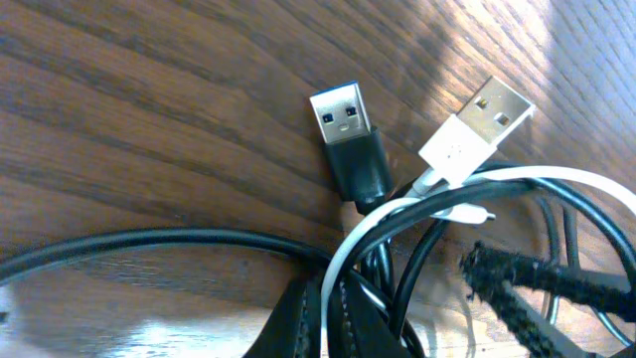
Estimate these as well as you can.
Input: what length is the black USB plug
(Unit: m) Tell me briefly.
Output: Probably 0.035 m.
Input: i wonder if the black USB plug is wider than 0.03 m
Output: no
